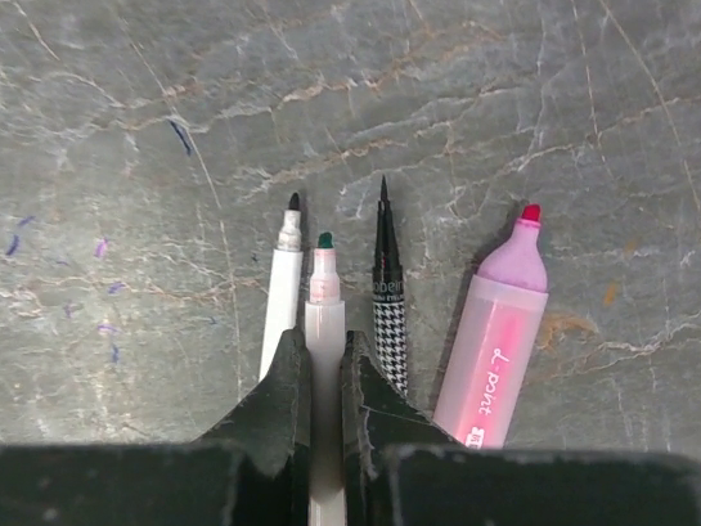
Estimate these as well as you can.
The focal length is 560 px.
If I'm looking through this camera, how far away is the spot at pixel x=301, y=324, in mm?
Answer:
177 mm
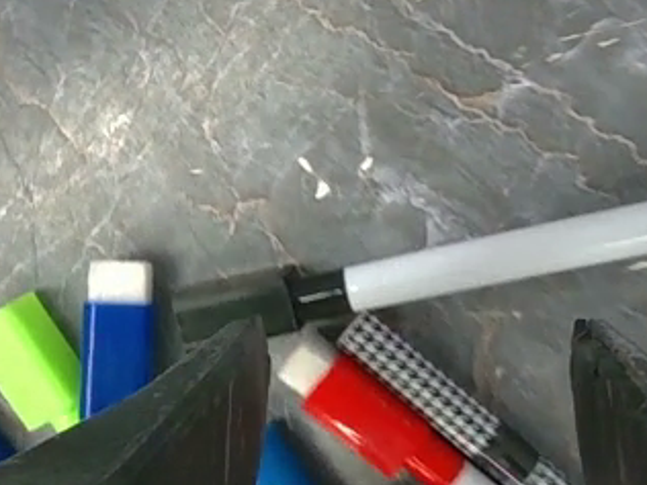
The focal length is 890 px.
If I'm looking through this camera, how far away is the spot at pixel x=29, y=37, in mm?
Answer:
183 mm
